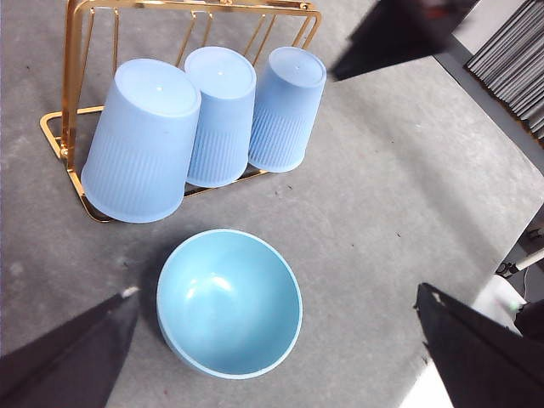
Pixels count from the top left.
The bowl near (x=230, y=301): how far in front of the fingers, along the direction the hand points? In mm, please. Around 195 millimetres forward.
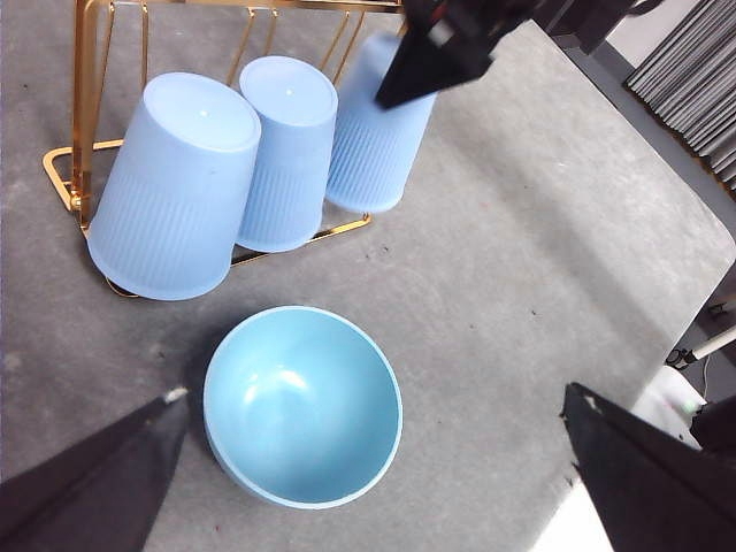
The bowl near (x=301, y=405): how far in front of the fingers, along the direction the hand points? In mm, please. Around 192 millimetres forward.
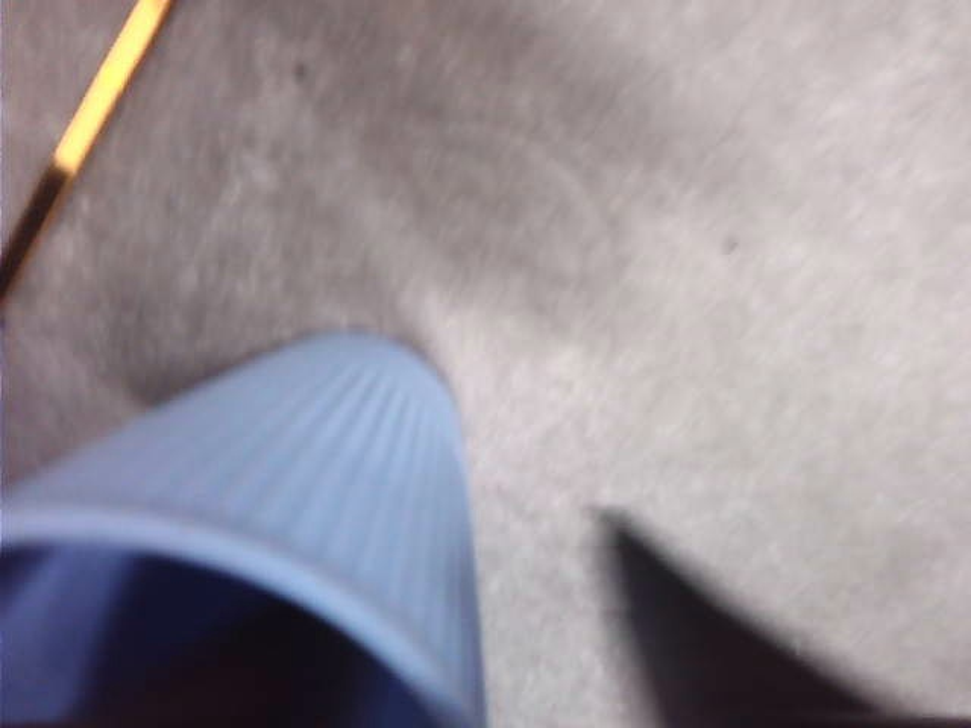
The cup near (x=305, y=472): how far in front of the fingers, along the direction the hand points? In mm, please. Around 8 millimetres forward.
